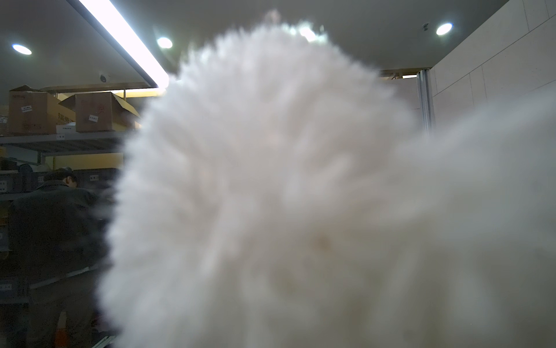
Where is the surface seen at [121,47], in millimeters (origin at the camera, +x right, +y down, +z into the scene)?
(-428, -385, 569)

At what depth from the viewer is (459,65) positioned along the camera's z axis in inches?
26.63

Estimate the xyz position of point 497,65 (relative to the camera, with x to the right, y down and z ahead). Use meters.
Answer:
(0.665, -0.333, 0.568)

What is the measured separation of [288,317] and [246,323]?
0.013 metres

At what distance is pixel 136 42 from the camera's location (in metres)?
0.581

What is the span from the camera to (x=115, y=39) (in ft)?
1.802

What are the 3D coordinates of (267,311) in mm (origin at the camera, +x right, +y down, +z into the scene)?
(0, 35, 58)

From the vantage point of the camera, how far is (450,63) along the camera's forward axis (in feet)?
2.329

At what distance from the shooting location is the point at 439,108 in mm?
754

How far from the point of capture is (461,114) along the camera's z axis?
66.8 centimetres

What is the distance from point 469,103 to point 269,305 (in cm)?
93.0

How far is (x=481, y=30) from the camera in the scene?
610mm

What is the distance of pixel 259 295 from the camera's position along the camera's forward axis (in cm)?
6.0

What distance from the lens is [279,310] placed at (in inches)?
2.28
